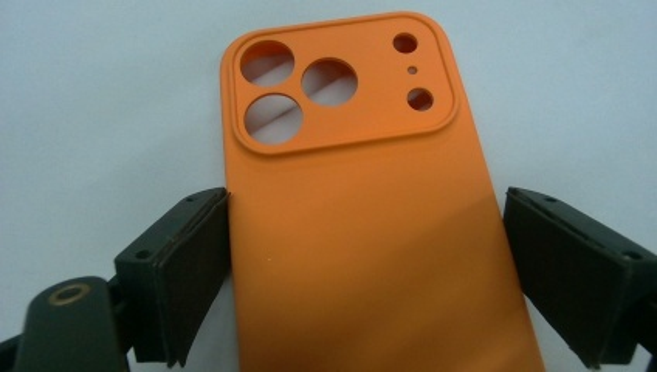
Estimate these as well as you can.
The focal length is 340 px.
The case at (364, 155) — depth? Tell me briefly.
From where the picture was taken, the case at (364, 155) is about 3.4 inches away.
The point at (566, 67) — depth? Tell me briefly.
From where the picture was taken, the point at (566, 67) is about 4.6 inches away.
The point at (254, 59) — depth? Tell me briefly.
From where the picture was taken, the point at (254, 59) is about 3.9 inches away.
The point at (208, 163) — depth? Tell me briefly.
From where the picture was taken, the point at (208, 163) is about 4.3 inches away.
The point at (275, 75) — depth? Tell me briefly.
From where the picture was taken, the point at (275, 75) is about 4.1 inches away.
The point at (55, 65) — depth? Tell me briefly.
From where the picture was taken, the point at (55, 65) is about 4.8 inches away.
